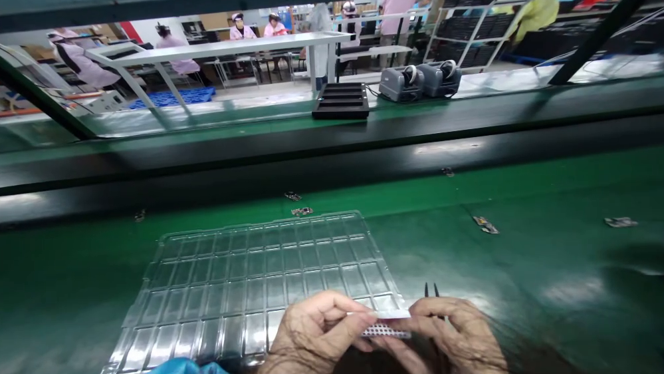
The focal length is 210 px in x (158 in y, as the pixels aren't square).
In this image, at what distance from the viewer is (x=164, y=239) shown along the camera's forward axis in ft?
1.246

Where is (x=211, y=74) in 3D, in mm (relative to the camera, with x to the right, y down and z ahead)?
(-2105, -2627, 3311)

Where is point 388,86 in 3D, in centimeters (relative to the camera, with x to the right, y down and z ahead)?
(24.4, -59.0, 95.0)

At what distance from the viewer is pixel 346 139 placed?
2.713 ft

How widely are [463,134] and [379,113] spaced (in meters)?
0.307

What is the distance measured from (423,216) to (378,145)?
0.357m

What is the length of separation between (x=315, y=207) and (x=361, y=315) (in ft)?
0.958

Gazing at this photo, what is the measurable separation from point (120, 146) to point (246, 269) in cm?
85.1

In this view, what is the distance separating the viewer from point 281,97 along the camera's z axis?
999 millimetres

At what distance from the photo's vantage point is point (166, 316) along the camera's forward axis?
282 millimetres

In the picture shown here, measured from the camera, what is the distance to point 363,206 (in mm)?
477

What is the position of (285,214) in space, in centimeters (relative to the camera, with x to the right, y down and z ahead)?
(-10.5, 7.9, 45.6)

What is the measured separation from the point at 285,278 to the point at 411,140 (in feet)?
2.116

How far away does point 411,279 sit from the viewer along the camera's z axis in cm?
35.2

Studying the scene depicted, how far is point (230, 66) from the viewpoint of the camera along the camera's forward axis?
367.6 centimetres

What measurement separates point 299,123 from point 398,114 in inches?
15.78

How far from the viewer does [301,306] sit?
19.6cm

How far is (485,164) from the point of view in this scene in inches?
24.14
